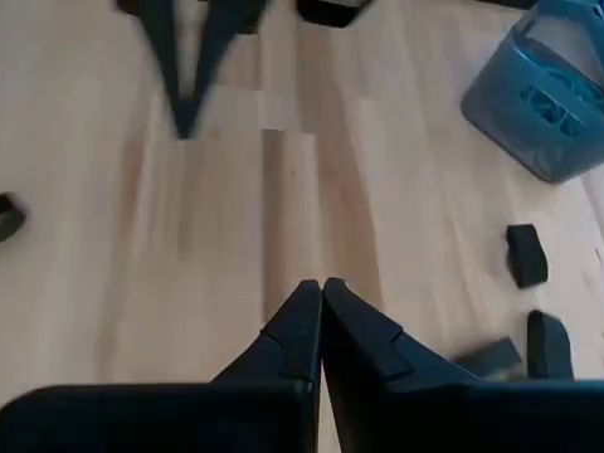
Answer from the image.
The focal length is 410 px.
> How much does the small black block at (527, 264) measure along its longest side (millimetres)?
Looks like 47 millimetres.
